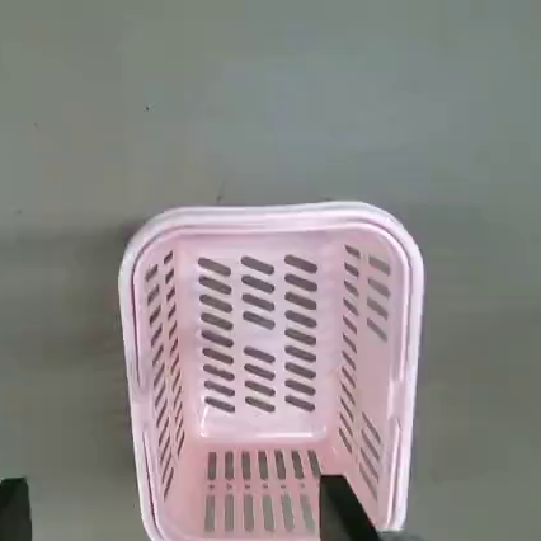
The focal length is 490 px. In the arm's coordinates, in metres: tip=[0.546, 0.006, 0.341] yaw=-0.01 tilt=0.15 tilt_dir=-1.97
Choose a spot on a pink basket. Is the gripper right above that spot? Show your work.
Pink basket: at (273, 318)
Spot straight below the gripper: (217, 278)
Error right in the image ≈ 0.054 m
Error up in the image ≈ -0.039 m
Image right, in the arm's axes = (cos(yaw), sin(yaw)) = (cos(-0.01), sin(-0.01)) = (1.000, -0.010)
Image up, in the arm's axes = (-sin(yaw), cos(yaw)) = (0.010, 1.000)
Move = error right × image right + error up × image up = 0.054 × (1.000, -0.010) + (-0.039) × (0.010, 1.000) = (0.054, -0.040) m
New position = tip + move = (0.546, 0.006) + (0.054, -0.040) = (0.600, -0.034) m
Length of the move = √(0.054² + (-0.040)²) = 0.067 m
Lined up (within 0.02 m)? 0.067 ≥ 0.02, so no
